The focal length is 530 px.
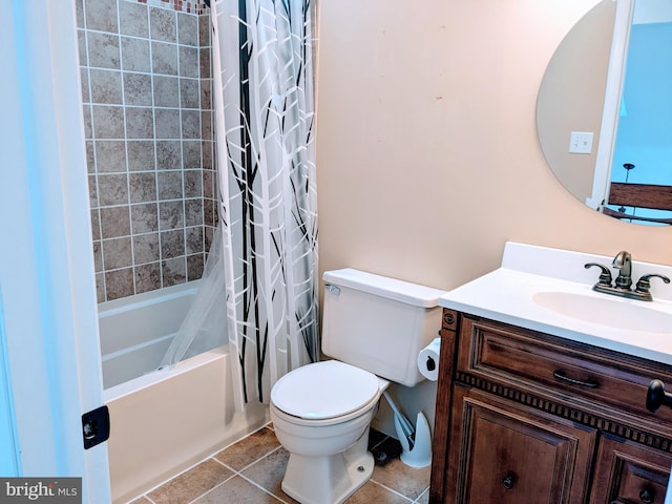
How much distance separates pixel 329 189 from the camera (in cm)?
243

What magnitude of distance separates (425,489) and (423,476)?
0.29ft

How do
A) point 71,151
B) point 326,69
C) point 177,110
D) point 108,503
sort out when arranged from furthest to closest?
point 177,110, point 326,69, point 108,503, point 71,151

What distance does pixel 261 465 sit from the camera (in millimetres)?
2207

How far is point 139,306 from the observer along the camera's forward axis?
2.74 meters

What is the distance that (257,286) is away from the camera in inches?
87.9

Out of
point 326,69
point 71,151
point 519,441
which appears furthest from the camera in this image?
point 326,69

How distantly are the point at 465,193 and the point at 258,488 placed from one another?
1403 mm

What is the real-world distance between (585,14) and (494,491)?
1.52m

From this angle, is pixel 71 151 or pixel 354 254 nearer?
pixel 71 151

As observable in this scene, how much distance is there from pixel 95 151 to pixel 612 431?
2.35 m

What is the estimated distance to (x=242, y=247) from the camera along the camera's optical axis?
7.11 feet

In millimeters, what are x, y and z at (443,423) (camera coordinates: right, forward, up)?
(344, 1684, -548)

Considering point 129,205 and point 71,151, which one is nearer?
point 71,151

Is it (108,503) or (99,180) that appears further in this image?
(99,180)

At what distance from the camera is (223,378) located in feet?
7.39

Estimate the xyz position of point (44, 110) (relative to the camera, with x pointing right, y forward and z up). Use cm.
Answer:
(-31, 56, 15)

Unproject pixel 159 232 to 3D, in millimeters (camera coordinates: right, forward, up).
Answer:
(-946, 2816, 104)

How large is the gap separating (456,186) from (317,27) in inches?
37.1

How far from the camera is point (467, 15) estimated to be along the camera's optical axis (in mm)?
1900

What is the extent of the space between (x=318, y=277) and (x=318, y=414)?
835 mm

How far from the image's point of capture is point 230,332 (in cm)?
220

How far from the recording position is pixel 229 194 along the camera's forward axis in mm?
2084
